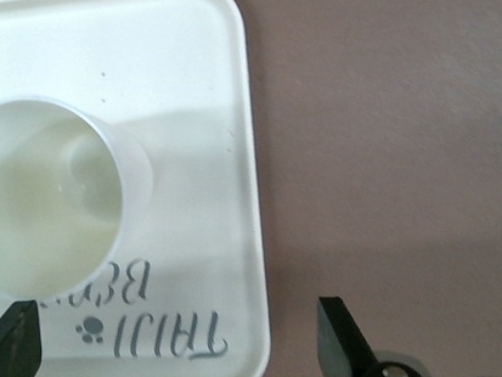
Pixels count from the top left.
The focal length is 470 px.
one word, left or right: which side of the cup is the tray at (x=146, y=54) on in the picture? Format: JSON

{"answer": "right"}

To bring the cup over to the tray at (x=146, y=54), does the robot need to move it down or up in the image? Format: JSON

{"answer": "up"}

